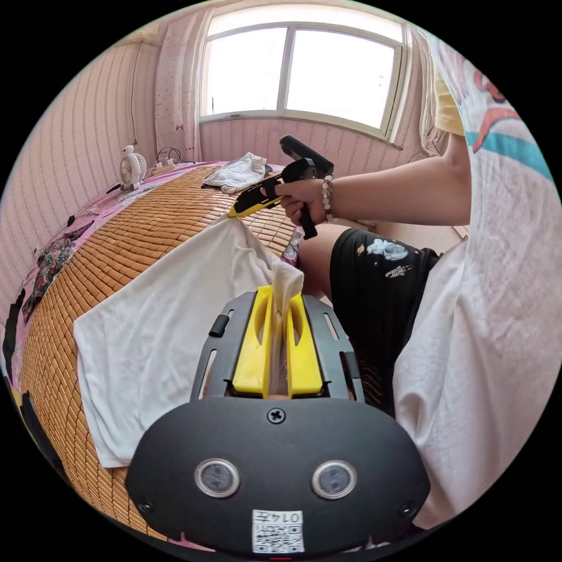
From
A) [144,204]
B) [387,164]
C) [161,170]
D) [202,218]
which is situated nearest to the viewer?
[202,218]

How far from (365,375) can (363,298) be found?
15.5cm

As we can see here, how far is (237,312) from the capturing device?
3.66 inches

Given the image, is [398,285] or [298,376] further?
[398,285]

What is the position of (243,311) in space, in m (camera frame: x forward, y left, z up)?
(0.094, 0.023, -0.014)

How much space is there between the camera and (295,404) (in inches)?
1.94

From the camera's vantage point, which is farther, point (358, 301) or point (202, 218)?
point (202, 218)

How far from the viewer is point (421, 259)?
22.7 cm

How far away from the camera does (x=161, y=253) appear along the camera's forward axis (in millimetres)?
384

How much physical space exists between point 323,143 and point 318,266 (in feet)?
5.408

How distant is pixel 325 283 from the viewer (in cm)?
40.6

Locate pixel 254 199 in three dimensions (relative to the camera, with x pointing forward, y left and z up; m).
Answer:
(0.260, 0.049, 0.149)

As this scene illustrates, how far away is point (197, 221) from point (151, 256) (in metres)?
0.194

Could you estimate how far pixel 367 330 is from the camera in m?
0.286

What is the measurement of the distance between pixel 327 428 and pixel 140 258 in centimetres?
55.8

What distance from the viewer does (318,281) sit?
43.3 centimetres

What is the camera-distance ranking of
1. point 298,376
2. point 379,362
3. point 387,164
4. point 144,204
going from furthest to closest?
point 387,164, point 144,204, point 379,362, point 298,376

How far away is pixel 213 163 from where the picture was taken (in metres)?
1.060

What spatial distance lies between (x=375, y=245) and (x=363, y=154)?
166.4 centimetres

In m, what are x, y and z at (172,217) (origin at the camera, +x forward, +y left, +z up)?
(0.512, 0.421, 0.263)

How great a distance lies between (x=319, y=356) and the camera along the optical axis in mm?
72

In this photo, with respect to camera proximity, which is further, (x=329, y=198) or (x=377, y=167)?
(x=377, y=167)

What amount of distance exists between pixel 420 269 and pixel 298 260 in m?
0.329
